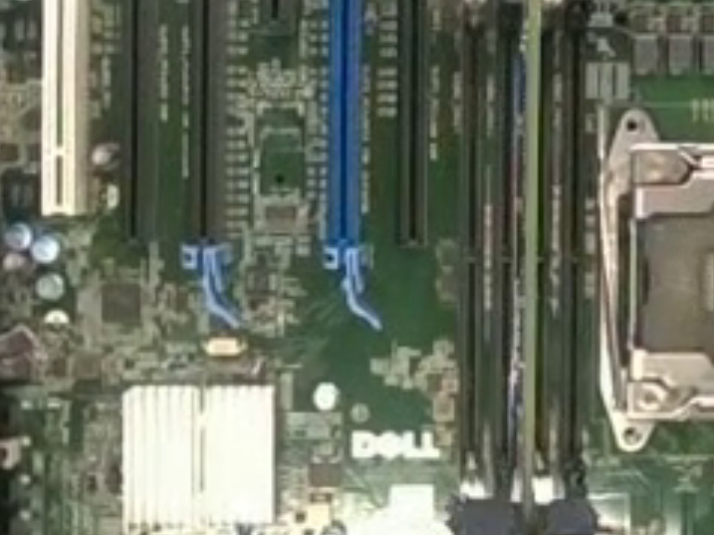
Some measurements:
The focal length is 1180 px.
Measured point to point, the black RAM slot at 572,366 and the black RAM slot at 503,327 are 1 inch apart.
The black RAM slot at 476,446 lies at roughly 14 inches from the camera.
